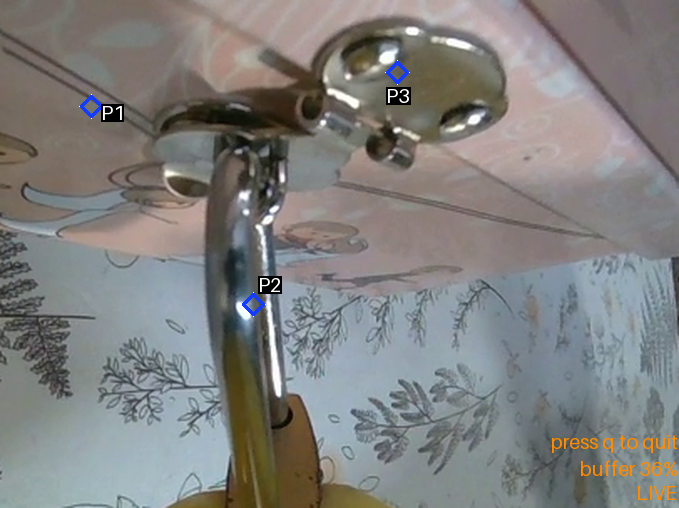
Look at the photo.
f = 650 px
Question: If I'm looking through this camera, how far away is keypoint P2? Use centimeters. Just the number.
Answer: 7

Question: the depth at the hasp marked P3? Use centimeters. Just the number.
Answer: 6

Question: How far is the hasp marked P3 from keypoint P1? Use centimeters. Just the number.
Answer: 3

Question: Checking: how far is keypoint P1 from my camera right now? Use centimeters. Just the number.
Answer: 7

